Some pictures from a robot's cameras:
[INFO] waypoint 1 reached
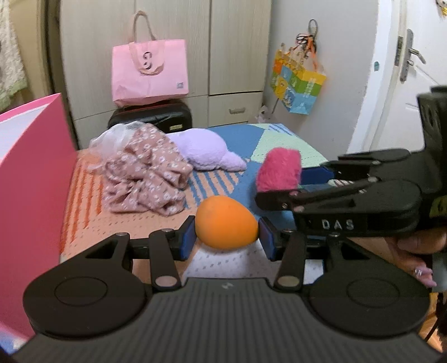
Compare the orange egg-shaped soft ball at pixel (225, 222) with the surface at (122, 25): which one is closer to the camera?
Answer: The orange egg-shaped soft ball at pixel (225, 222)
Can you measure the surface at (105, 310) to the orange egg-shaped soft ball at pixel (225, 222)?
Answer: 10.4 cm
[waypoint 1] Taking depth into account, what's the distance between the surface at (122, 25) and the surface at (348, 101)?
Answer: 96.0 cm
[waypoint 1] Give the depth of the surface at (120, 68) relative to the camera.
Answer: 68.5 cm
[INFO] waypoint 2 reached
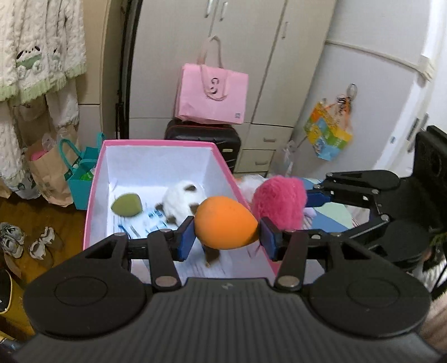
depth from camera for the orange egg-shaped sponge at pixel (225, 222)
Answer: 13.9 cm
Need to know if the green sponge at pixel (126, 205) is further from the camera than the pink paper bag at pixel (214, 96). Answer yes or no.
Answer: No
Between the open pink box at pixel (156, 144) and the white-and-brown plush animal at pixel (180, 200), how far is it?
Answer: 11.2 cm
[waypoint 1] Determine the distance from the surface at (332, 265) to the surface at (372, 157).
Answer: 15.2 cm
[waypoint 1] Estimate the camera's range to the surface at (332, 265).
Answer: 6.7 cm
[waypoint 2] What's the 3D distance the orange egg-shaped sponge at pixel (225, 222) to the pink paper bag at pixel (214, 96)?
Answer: 86.7 cm
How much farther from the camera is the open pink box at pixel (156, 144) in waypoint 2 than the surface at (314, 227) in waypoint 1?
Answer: 23.1 cm
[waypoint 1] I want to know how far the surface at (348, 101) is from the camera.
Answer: 63.2 cm
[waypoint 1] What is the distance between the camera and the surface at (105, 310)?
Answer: 4.1 cm
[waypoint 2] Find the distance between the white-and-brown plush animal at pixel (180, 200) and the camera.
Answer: 31.5 cm
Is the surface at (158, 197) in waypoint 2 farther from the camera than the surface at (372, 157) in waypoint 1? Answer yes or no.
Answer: Yes
